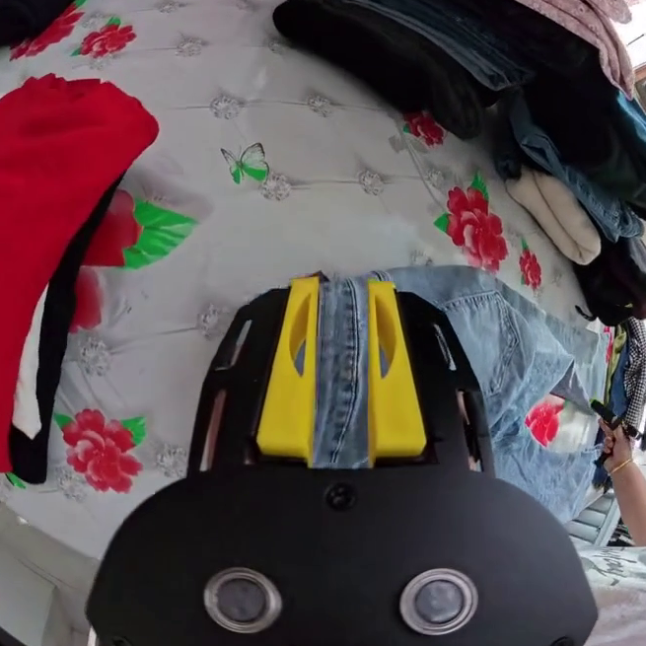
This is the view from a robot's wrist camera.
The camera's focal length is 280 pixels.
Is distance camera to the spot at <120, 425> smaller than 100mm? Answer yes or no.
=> no
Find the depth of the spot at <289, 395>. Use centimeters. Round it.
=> 8cm
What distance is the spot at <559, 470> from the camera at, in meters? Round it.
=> 0.43m
